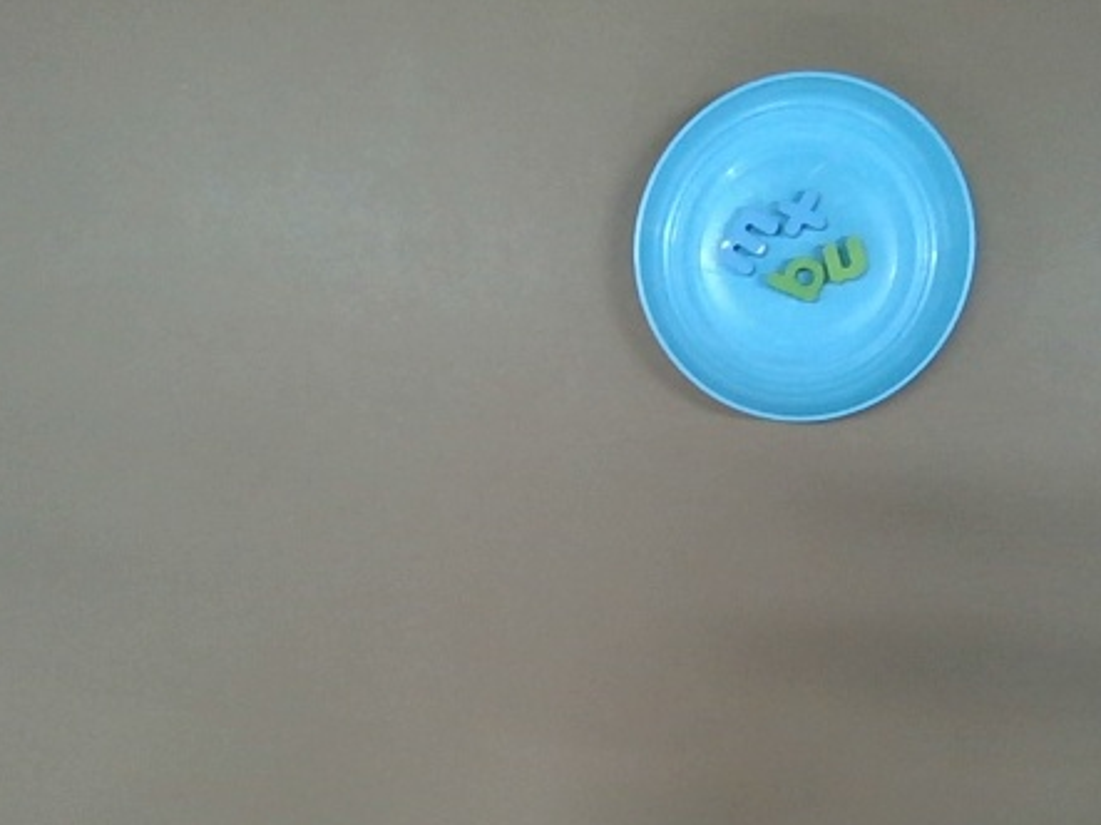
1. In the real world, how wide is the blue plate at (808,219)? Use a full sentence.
Measured across, the blue plate at (808,219) comes to 20.0 centimetres.
